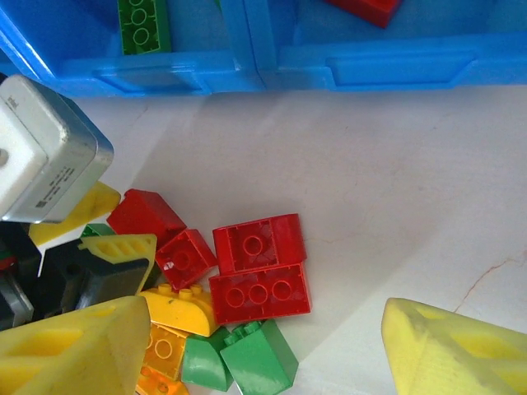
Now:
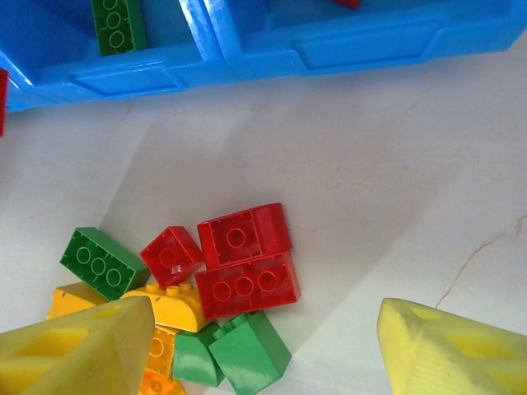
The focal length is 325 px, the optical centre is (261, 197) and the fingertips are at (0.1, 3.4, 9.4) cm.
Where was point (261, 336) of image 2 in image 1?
[272, 343]
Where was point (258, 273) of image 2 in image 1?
[272, 282]
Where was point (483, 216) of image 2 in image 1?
[494, 240]
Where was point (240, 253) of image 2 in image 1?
[255, 260]
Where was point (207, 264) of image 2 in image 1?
[222, 269]
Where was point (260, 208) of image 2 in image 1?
[279, 218]
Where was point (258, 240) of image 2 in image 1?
[276, 250]
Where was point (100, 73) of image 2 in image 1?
[126, 71]
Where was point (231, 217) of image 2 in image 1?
[249, 225]
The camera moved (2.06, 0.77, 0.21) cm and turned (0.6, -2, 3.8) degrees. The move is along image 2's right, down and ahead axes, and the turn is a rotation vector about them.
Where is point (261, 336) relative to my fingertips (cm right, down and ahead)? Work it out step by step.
Same point in image 1: (272, 343)
Lens distortion: small
With the camera's turn undone = (272, 343) rotated by (-0.6, 2, -3.8) degrees = (293, 346)
Shift in x = 293 − 261 = 32 px
Pixels from centre = 293 − 261 = 32 px
Depth = (focal length × move right − pixels from centre × move ahead) ÷ shift = (325 × 2.06 − 32 × 0.21) ÷ 32 = (669.5 − 6.72) ÷ 32 = 662.78 ÷ 32 = 20.7 cm
Right of the camera = (x − centre x) × depth ÷ focal length = (261 − 261) × 20.7 ÷ 325 = 0.0 cm
Down from the camera = (y − centre y) × depth ÷ focal length = (336 − 197) × 20.7 ÷ 325 = 8.9 cm
From the fingertips = (right, down, depth) − fingertips = (0.0, 8.9, 20.7) − (0.1, 3.4, 9.4) = (-0.1, 5.5, 11.3) cm
If I closed now, would that point be between the fingertips? no
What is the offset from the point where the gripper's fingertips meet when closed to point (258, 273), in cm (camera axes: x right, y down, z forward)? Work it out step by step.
Same point in image 1: (272, 282)
Lens distortion: small
With the camera's turn undone = (272, 282) rotated by (-0.6, 2, -3.8) degrees = (289, 285)
Shift in x = 289 − 258 = 31 px
Pixels from centre = 289 − 261 = 28 px
Depth = (focal length × move right − pixels from centre × move ahead) ÷ shift = (325 × 2.06 − 28 × 0.21) ÷ 31 = (669.5 − 5.88) ÷ 31 = 663.62 ÷ 31 = 21.4 cm
Right of the camera = (x − centre x) × depth ÷ focal length = (258 − 261) × 21.4 ÷ 325 = -0.2 cm
Down from the camera = (y − centre y) × depth ÷ focal length = (273 − 197) × 21.4 ÷ 325 = 5.0 cm
From the fingertips = (right, down, depth) − fingertips = (-0.2, 5.0, 21.4) − (0.1, 3.4, 9.4) = (-0.3, 1.6, 12.0) cm
If I closed now, would that point be between the fingertips? no
